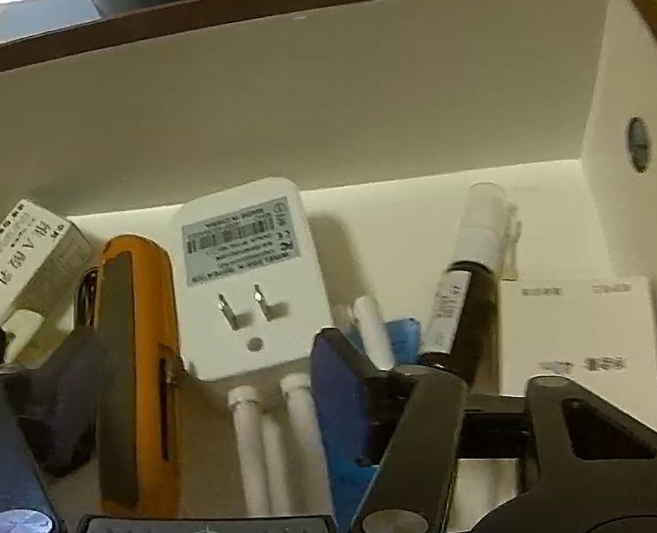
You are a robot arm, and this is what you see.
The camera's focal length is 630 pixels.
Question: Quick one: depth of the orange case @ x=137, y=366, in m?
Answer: 0.213 meters

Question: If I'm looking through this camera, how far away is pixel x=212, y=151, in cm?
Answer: 27.4 centimeters

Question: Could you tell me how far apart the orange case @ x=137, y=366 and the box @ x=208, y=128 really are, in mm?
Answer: 107 millimeters

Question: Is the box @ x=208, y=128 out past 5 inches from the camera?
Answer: yes

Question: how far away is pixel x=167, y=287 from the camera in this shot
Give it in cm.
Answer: 24.3 centimeters

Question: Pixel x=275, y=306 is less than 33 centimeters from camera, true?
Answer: yes

